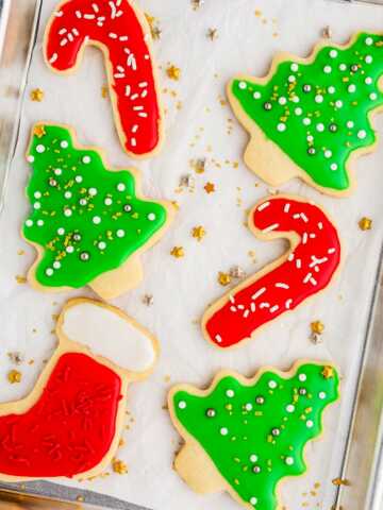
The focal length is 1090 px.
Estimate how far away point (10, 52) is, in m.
0.534
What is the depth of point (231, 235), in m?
0.530
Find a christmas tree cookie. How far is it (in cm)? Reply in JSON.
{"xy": [86, 217], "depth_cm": 52.5}
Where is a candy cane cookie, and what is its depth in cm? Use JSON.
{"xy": [280, 273], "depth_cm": 52.3}
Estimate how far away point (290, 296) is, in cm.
52.2
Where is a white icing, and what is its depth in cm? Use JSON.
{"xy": [109, 336], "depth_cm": 52.5}
